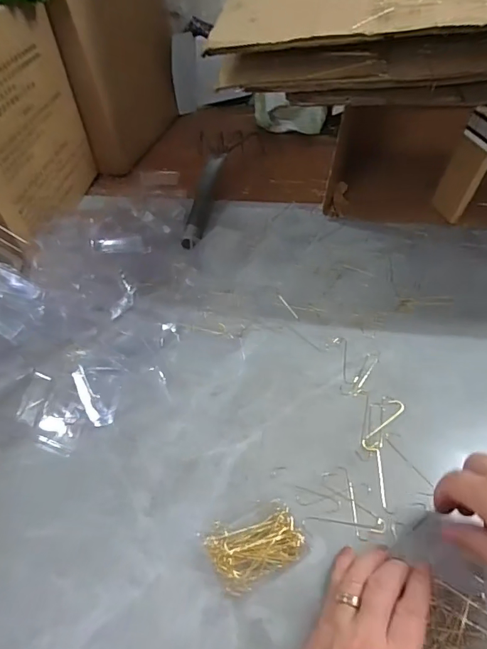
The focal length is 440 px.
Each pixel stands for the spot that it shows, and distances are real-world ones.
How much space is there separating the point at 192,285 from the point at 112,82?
40.5 centimetres

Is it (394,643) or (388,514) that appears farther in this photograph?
(388,514)

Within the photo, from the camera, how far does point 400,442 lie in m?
0.409

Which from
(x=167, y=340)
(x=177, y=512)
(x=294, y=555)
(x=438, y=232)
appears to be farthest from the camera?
(x=438, y=232)

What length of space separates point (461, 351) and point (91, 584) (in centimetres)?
42.0

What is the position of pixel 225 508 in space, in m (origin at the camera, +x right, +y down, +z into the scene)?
(-0.015, 0.159, 0.381)

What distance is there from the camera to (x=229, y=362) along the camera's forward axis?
489mm

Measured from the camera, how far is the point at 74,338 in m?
0.514

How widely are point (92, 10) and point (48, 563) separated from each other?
71.6 cm

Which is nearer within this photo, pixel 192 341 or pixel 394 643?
pixel 394 643

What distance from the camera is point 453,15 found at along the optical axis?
373 mm

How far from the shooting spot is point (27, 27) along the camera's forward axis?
583mm

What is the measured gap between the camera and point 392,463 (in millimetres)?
396

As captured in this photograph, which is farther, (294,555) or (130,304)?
(130,304)

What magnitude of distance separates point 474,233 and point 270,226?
283mm

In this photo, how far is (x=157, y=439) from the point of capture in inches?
17.19

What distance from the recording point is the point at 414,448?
0.405 meters

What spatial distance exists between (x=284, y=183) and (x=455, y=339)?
427 millimetres

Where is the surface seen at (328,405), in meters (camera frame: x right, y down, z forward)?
(0.085, 0.081, 0.439)

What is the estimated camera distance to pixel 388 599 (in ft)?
0.951

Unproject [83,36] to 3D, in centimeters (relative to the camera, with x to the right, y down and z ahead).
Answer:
(-23.6, -42.5, 64.9)

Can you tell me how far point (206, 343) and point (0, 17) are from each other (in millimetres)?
465

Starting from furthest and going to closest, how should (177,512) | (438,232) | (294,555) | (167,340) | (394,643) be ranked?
1. (438,232)
2. (167,340)
3. (177,512)
4. (294,555)
5. (394,643)
